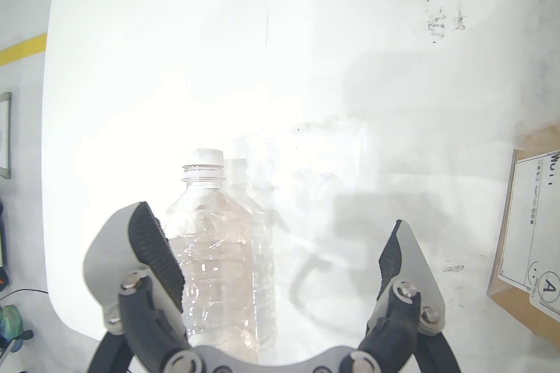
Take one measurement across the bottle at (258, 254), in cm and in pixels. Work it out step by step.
Actual size ≈ 16.2 cm
Edge pixels: (241, 159), (275, 342)
Size in the image = √((275 − 241)² + (342 − 159)²) = 186 px
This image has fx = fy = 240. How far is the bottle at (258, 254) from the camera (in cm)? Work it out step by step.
Distance = focal length × actual size / size in the image = 240 × 16.2 / 186 = 20.9 cm
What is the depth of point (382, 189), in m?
0.170
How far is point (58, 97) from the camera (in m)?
0.252
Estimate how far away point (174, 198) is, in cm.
22.1
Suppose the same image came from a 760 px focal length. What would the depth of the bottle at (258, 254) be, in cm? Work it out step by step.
Distance = focal length × actual size / size in the image = 760 × 16.2 / 186 = 66.2 cm
